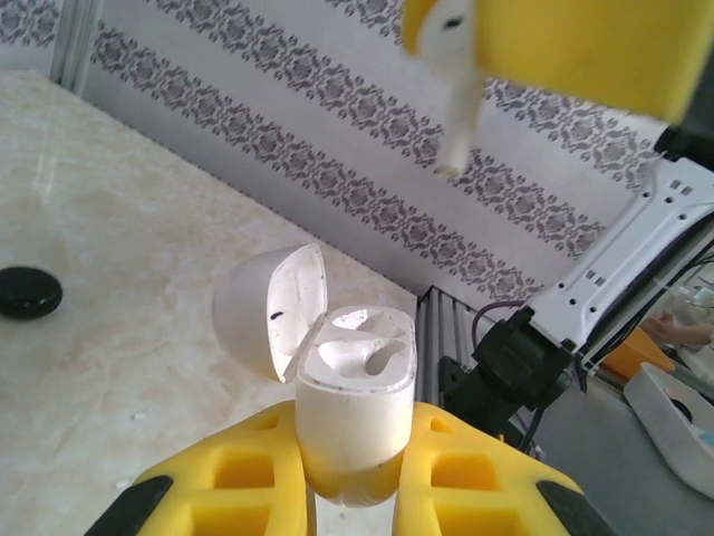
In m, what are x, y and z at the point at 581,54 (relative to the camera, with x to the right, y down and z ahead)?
(0.036, -0.034, 0.067)

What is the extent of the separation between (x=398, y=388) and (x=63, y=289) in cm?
36.8

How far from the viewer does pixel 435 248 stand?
762 mm

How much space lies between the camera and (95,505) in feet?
0.839

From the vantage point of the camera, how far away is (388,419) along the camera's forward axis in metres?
0.069

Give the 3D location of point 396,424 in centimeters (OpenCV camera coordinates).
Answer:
(0.8, 2.4, 7.0)

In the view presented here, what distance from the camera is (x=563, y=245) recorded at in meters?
0.722

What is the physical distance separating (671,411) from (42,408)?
32.47 inches

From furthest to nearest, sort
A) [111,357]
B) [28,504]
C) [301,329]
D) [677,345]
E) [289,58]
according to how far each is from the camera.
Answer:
[677,345]
[289,58]
[111,357]
[28,504]
[301,329]

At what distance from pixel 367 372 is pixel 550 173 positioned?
27.58 inches

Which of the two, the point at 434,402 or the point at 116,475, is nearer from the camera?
the point at 116,475

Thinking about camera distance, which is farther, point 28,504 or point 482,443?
point 28,504

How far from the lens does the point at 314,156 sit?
2.422 feet

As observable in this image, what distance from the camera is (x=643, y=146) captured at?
645 mm

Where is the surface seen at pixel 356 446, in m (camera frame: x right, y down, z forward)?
(0.001, 0.027, 0.069)

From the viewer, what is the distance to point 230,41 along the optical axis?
0.691 metres

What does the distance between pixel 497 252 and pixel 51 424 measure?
656mm

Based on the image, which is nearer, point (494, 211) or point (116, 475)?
point (116, 475)

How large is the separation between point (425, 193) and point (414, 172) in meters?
0.040

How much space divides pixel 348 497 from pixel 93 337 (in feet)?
1.127

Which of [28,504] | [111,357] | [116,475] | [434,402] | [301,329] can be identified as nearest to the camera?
[301,329]

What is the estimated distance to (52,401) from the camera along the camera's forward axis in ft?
0.956

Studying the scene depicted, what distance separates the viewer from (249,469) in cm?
7.0
